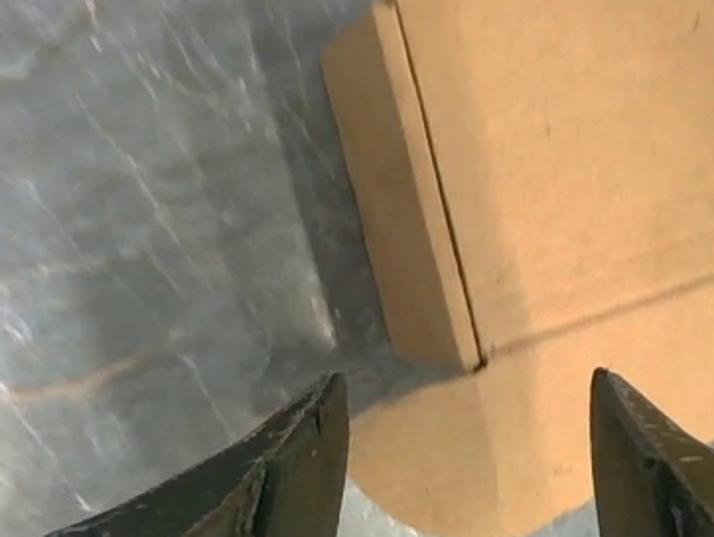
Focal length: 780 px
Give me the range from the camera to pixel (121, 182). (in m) Its depth is about 0.212 m.
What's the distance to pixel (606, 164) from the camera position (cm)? Close to 19.8 cm.
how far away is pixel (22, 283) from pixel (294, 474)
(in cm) roughly 12.5 cm
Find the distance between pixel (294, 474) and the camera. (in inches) The camera is 4.2 in from pixel (294, 474).
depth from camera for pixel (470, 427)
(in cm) 18.7 cm from the camera.
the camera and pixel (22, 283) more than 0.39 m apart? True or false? false
